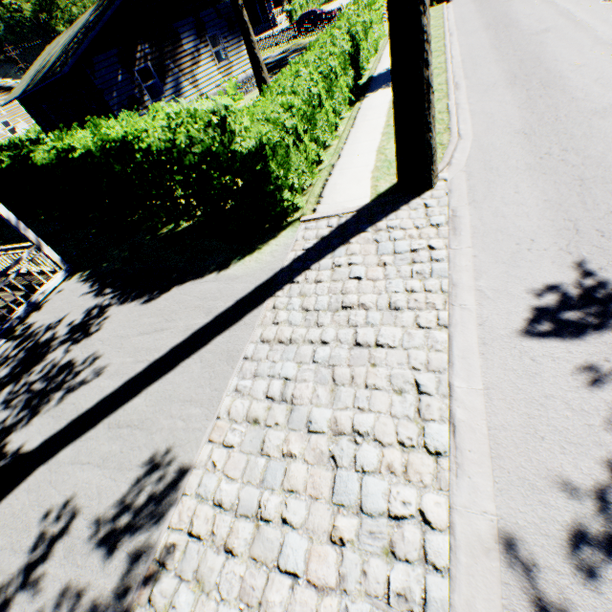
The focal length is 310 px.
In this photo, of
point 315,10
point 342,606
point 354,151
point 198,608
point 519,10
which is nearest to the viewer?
point 342,606

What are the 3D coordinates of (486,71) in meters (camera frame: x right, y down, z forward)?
(6.36, -8.28, 10.79)

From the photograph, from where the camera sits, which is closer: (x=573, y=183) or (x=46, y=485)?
(x=46, y=485)

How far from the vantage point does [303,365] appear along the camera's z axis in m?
4.74

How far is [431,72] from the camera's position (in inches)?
220

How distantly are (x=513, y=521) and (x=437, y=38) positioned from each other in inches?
802

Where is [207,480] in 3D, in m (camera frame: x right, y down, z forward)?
(-1.29, 2.30, 4.03)

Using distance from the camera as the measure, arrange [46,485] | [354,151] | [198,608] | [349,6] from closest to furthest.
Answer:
[198,608] < [46,485] < [354,151] < [349,6]

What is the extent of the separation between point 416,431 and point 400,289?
2.38m

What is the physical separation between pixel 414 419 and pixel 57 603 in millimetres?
4748

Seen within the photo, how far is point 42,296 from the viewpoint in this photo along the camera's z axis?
8.95m

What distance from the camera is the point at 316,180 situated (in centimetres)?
901

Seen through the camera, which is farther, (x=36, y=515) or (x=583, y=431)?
(x=36, y=515)

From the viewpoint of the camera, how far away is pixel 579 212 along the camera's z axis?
204 inches

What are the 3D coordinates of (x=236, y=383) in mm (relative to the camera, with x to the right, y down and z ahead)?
(-1120, 1260, 4945)

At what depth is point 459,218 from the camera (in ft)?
19.6

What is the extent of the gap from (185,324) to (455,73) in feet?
44.0

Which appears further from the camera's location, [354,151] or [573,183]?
[354,151]

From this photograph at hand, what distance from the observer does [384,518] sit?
10.4ft

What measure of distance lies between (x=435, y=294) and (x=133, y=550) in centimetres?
540

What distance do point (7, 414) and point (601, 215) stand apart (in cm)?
1147

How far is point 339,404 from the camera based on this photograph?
4.12 m

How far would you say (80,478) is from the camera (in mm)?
4641
